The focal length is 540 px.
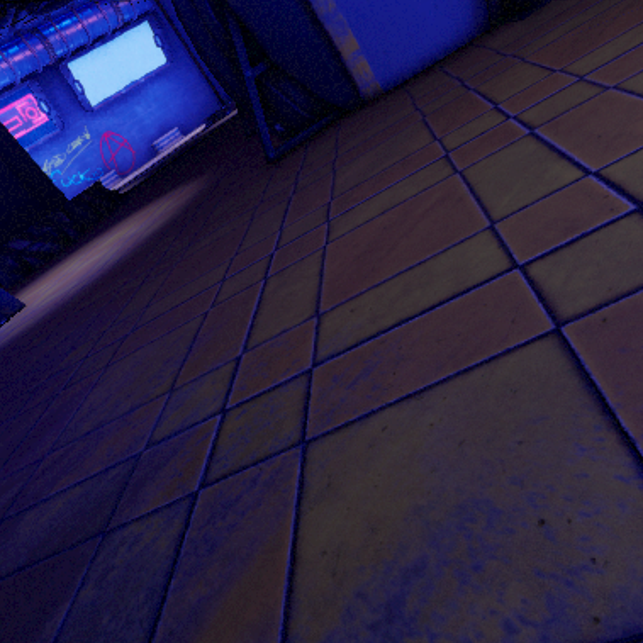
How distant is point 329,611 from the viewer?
1.21 m

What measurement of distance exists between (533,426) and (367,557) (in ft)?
1.70

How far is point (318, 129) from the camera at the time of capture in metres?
7.22

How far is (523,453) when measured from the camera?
1.25m

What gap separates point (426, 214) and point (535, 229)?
2.73 ft

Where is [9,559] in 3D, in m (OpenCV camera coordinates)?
(-1.29, 1.00, 2.33)

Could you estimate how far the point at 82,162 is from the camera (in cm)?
3794

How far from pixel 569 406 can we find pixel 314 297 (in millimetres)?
1648

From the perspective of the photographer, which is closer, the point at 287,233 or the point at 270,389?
the point at 270,389

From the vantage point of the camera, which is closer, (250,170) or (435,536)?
(435,536)

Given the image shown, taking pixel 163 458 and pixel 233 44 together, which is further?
pixel 233 44

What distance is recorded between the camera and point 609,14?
13.1 feet

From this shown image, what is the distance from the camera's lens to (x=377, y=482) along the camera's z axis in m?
1.46

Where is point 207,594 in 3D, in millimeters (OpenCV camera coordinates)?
(-308, 753, 1484)

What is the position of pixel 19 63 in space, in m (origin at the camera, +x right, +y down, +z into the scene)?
(-16.72, -14.31, 32.65)

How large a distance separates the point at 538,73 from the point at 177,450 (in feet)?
11.3

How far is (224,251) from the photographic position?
468 centimetres

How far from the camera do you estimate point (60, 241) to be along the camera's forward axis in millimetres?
15575

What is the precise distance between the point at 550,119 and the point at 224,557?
2.73 m

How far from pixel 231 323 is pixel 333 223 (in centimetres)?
100

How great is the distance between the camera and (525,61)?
4256 mm

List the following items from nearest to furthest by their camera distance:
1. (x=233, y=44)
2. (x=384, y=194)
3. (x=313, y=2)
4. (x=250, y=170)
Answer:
(x=384, y=194), (x=313, y=2), (x=233, y=44), (x=250, y=170)

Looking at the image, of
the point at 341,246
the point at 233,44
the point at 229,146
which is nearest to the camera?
the point at 341,246
